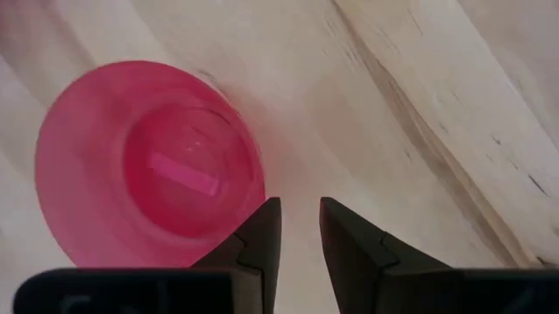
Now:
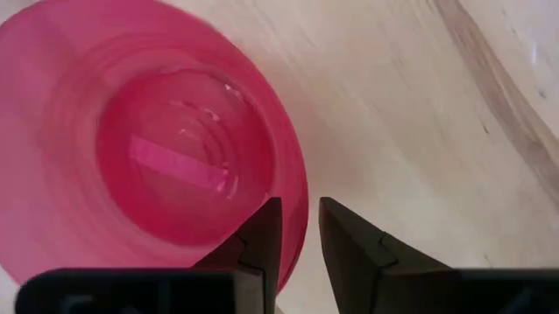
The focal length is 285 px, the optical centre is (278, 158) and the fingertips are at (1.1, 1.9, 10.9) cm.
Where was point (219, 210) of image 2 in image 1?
[213, 208]
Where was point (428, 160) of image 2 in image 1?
[365, 174]
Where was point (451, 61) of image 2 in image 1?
[378, 104]
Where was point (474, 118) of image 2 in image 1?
[397, 144]
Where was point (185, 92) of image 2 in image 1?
[189, 121]
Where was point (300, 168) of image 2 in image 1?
[261, 177]
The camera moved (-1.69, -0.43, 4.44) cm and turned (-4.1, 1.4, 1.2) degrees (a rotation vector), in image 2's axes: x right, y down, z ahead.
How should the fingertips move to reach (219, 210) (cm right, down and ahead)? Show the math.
In image 1: (213, 208)
Lens distortion: small
Corrected for the turn = (213, 208) rotated by (4.1, -1.4, -1.2) degrees = (207, 189)
Disparity in y = 189 - 210 = -21 px
Pixels from centre = 189 - 158 = 31 px
Depth = (focal length · move down - pixels from centre · move ahead) / disparity = (285 · (-0.43) - 31 · 4.44) / (-21) = (-122.55 - 137.64) / (-21) = -260.19 / (-21) = 12.4 cm
Right of the camera = (x - centre x) · depth / focal length = (219 - 278) · 12.4 / 285 = -2.6 cm
Down from the camera = (y - centre y) · depth / focal length = (210 - 158) · 12.4 / 285 = 2.3 cm
From the fingertips = (right, down, depth) - fingertips = (-2.6, 2.3, 12.4) - (1.1, 1.9, 10.9) = (-3.7, 0.4, 1.5) cm
Between the fingers? maybe
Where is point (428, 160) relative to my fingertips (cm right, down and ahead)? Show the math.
In image 1: (365, 174)
Lens distortion: small
Corrected for the turn = (365, 174) rotated by (4.1, -1.4, -1.2) degrees = (357, 152)
Disparity in x = 357 - 428 = -71 px
Pixels from centre = 357 - 278 = 79 px
Depth = (focal length · move right - pixels from centre · move ahead) / disparity = (285 · (-1.69) - 79 · 4.44) / (-71) = (-481.65 - 350.76) / (-71) = -832.41 / (-71) = 11.7 cm
Right of the camera = (x - centre x) · depth / focal length = (428 - 278) · 11.7 / 285 = 6.2 cm
Down from the camera = (y - centre y) · depth / focal length = (160 - 158) · 11.7 / 285 = 0.1 cm
From the fingertips = (right, down, depth) - fingertips = (6.2, 0.1, 11.7) - (1.1, 1.9, 10.9) = (5.1, -1.8, 0.8) cm
Between the fingers? no
